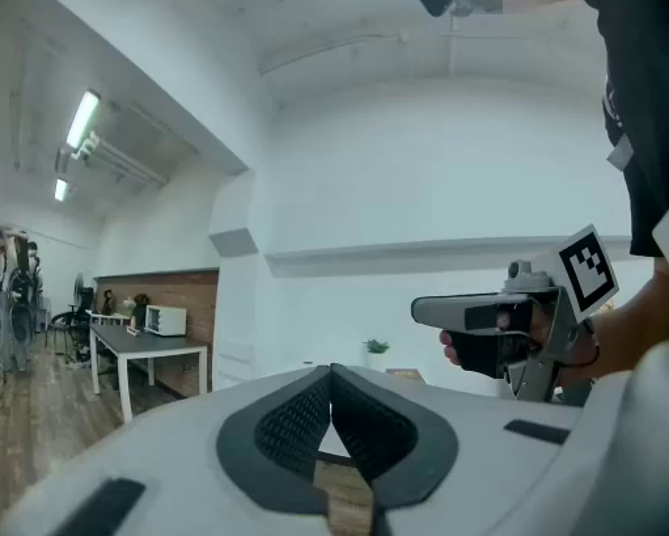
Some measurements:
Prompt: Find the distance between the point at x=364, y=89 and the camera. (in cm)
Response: 143.8 cm

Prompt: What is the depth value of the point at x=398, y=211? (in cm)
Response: 112.8 cm

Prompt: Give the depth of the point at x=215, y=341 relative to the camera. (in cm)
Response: 126.9 cm

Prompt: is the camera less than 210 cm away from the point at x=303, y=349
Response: yep

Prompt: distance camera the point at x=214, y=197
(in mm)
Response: 1751 mm

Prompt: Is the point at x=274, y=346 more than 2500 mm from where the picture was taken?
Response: nope

